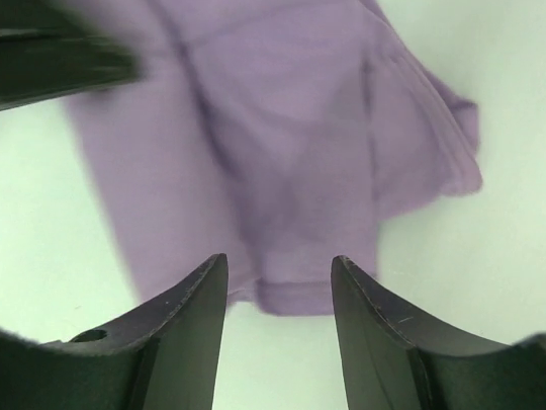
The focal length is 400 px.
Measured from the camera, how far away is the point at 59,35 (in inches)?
6.54

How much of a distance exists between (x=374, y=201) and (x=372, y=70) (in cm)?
7.4

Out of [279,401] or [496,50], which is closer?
[496,50]

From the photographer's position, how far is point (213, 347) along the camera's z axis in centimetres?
12.2

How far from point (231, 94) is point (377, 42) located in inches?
3.44

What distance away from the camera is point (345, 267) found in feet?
0.42

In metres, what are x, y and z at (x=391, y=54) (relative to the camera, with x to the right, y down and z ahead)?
(0.066, -0.083, 0.220)

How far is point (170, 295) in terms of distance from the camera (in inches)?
4.10

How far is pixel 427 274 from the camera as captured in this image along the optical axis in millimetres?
229

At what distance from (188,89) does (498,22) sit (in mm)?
177

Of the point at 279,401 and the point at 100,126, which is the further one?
the point at 279,401

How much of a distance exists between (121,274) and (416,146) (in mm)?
197

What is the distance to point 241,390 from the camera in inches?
9.80

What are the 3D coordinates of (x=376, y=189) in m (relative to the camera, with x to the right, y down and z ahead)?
(0.059, -0.009, 0.226)

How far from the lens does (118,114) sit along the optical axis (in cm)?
21.3

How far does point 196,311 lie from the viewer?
0.327 feet

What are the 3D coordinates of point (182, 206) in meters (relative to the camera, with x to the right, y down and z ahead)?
(-0.051, 0.001, 0.223)

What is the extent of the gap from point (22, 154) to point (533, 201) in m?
0.32

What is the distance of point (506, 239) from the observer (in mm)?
222

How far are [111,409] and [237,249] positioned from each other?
17.1 cm
